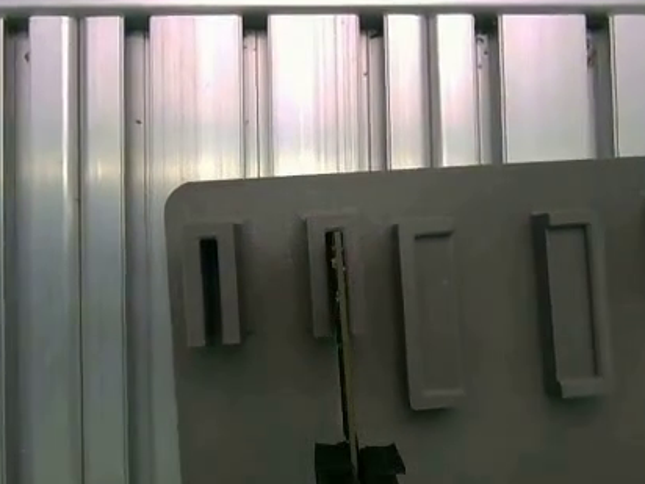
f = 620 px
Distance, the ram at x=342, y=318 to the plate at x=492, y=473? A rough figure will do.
8 centimetres
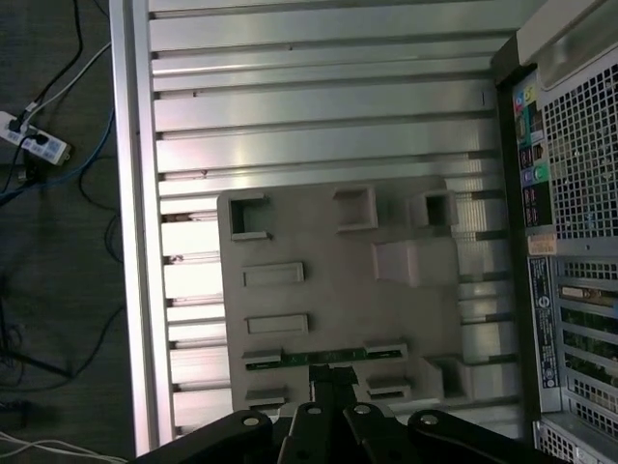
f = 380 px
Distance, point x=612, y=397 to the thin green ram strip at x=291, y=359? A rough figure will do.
25 centimetres
